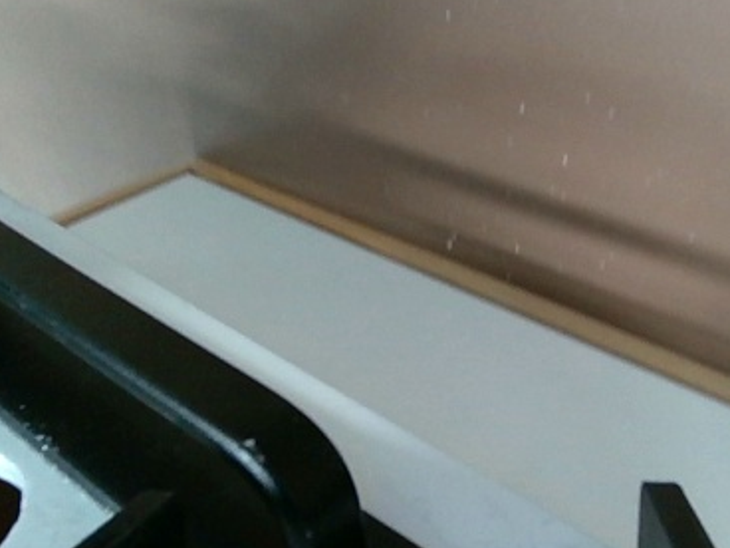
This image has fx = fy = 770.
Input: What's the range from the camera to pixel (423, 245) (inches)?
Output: 12.3 inches.
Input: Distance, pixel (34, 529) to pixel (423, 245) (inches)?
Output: 7.1 inches.
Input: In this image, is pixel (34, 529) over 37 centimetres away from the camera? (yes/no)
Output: No.
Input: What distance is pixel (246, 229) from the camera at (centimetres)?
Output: 34.5 centimetres.
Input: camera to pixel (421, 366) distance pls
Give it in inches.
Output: 10.4 inches.
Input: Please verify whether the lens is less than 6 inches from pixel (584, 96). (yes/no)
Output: No.
